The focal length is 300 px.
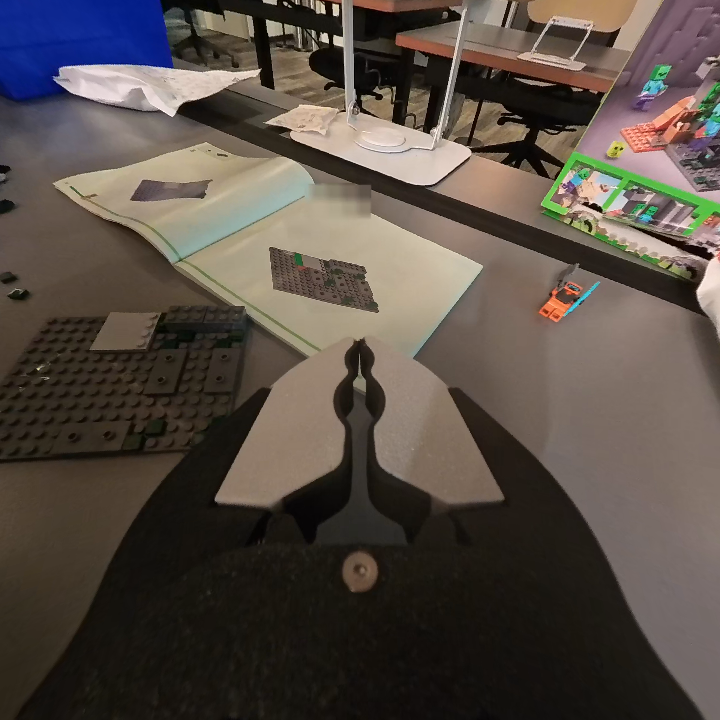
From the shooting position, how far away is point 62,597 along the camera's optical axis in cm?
12.2

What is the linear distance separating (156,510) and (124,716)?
0.032 m

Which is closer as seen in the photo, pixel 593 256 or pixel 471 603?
pixel 471 603

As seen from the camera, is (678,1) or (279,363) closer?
(279,363)

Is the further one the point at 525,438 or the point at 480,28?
the point at 480,28

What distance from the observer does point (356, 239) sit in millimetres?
284

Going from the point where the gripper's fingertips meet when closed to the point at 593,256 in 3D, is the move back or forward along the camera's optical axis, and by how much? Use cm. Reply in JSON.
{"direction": "forward", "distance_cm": 15.9}

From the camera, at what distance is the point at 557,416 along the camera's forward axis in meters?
0.190

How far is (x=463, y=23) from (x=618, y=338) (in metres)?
0.358

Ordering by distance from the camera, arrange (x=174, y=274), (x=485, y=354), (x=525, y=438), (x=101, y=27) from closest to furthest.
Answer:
(x=525, y=438) → (x=485, y=354) → (x=174, y=274) → (x=101, y=27)

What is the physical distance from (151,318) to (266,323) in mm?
75

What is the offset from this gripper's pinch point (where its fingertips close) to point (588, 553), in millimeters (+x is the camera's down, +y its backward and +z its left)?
(44, 89, -42)

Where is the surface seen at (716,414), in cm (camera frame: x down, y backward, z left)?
(3.6, -20.0, -23.7)

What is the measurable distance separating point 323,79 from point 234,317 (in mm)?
4355

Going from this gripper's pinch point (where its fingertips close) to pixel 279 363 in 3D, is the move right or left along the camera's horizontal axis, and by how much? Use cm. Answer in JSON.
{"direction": "left", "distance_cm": 5.3}

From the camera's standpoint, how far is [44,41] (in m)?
0.412

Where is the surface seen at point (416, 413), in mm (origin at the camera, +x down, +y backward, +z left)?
(15, -86, -16)

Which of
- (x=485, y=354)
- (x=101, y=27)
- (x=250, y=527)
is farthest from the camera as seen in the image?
(x=101, y=27)

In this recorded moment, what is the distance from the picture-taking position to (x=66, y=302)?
214 mm

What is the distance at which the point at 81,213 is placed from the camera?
27.9 cm

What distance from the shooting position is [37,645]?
11.3 centimetres

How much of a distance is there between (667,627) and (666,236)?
0.321 meters

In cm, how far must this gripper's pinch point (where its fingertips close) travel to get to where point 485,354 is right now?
11.5

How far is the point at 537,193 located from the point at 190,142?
0.448m

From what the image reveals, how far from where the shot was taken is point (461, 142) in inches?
93.89

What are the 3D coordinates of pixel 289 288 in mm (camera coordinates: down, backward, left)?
(-56, -236, 55)

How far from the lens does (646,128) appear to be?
264mm
